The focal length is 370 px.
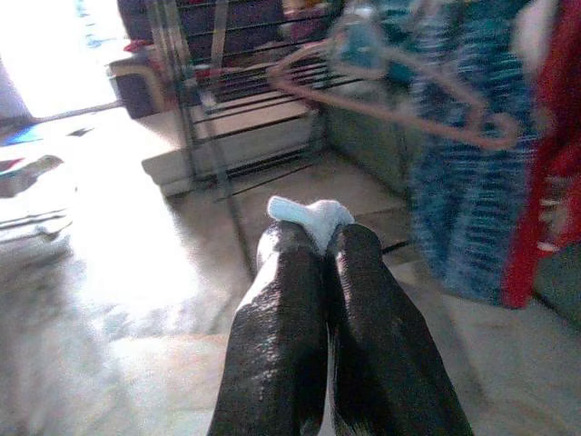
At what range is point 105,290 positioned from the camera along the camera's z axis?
1.07 metres

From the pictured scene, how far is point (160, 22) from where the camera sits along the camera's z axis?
0.94m

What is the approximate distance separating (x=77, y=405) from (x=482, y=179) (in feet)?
3.00

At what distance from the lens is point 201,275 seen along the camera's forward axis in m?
1.09

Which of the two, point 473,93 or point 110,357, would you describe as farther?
point 110,357

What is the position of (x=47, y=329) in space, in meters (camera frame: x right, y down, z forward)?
(-0.650, 0.298, 0.973)

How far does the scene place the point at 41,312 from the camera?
3.354ft

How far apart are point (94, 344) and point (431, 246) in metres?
0.84

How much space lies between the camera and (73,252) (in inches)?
48.94

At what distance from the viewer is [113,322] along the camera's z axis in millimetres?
972

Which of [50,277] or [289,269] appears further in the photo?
[50,277]

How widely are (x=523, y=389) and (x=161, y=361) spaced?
800 millimetres

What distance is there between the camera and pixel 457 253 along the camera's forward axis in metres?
0.52

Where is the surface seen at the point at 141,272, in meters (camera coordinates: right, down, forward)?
(-0.463, 0.171, 1.125)

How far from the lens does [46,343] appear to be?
0.94m

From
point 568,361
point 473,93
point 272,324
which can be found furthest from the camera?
point 568,361

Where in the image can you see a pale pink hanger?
(399, 101)

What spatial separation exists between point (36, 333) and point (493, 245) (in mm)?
1088
